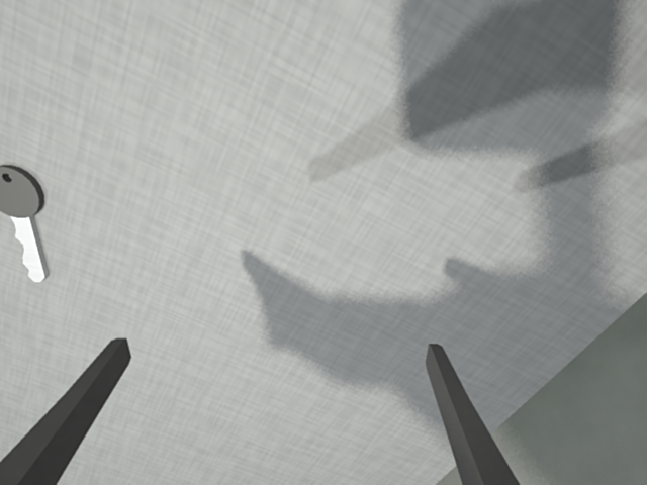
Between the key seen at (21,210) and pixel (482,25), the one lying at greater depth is the key seen at (21,210).
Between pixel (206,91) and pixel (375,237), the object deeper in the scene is pixel (375,237).
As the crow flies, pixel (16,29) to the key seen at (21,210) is 71 mm.
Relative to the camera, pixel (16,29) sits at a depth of 137 mm.
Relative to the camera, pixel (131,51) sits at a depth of 138 mm.
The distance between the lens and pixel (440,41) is 132 mm.
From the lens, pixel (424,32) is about 131 mm away.
